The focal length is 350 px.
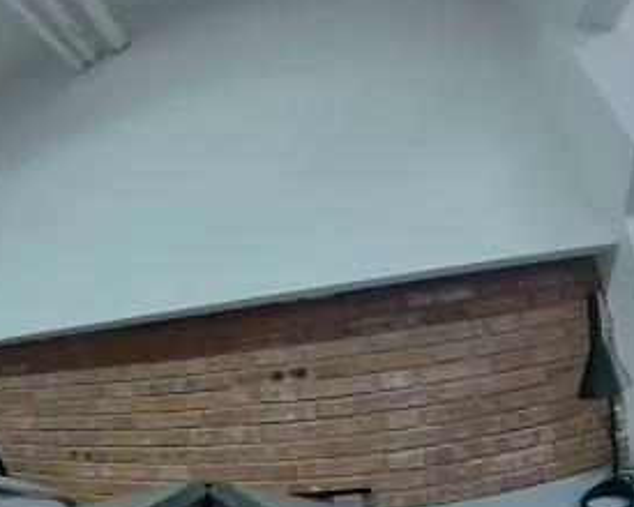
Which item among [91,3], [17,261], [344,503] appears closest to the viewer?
[344,503]

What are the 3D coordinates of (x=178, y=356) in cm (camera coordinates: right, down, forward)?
(-44.5, 33.5, 103.9)

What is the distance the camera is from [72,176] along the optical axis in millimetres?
1166

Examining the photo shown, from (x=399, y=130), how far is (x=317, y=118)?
0.894ft

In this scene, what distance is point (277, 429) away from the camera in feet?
3.16

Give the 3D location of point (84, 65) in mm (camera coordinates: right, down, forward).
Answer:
(-1077, -999, 1407)

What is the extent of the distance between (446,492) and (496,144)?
42.40 inches

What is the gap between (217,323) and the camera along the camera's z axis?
3.541 ft

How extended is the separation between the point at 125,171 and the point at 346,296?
0.91 metres

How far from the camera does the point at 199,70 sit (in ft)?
4.33

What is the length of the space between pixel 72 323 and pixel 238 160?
79.6cm

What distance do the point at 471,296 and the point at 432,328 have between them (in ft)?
0.55

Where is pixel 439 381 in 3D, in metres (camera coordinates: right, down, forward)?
(0.379, 0.367, 1.018)

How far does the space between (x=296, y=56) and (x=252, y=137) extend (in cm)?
41.6

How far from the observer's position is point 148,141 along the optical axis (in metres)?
1.20

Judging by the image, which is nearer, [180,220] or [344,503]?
[344,503]

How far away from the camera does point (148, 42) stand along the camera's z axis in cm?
142.5

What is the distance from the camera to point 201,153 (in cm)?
116.2

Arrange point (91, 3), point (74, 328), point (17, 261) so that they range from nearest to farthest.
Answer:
point (74, 328) → point (17, 261) → point (91, 3)

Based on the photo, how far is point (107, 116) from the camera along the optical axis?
126.8cm

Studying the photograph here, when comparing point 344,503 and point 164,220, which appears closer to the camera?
point 344,503

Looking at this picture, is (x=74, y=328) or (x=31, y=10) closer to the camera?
(x=74, y=328)

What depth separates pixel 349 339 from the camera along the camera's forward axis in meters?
1.06
